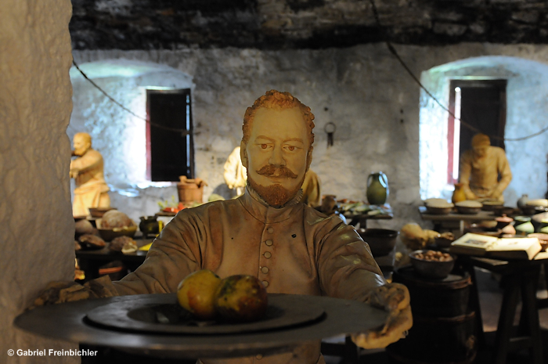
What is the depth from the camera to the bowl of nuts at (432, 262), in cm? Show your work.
Edges: (409, 256), (454, 262)
Real span parallel to the image plane ≈ 31.1 cm
Span in the image = √((454 − 409)² + (262 − 256)²) = 45 px
Focal length ≈ 460 px
Distance = focal length × real span / span in the image = 460 × 31.1 / 45 = 317.9 cm
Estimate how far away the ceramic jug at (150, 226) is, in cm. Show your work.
Edges: (146, 216), (146, 237)
Real span parallel to the image plane ≈ 18.5 cm
Span in the image = 237 − 216 = 21 px
Distance = focal length × real span / span in the image = 460 × 18.5 / 21 = 405.2 cm
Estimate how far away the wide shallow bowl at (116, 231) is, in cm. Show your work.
Edges: (96, 225), (137, 229)
Real span parallel to the image plane ≈ 35.4 cm
Span in the image = √((137 − 96)² + (229 − 225)²) = 41 px
Distance = focal length × real span / span in the image = 460 × 35.4 / 41 = 397.2 cm
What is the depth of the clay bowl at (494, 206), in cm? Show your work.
Edges: (481, 202), (503, 204)
Real span parallel to the image plane ≈ 27.0 cm
Span in the image = √((503 − 481)² + (204 − 202)²) = 22 px
Distance = focal length × real span / span in the image = 460 × 27.0 / 22 = 564.5 cm
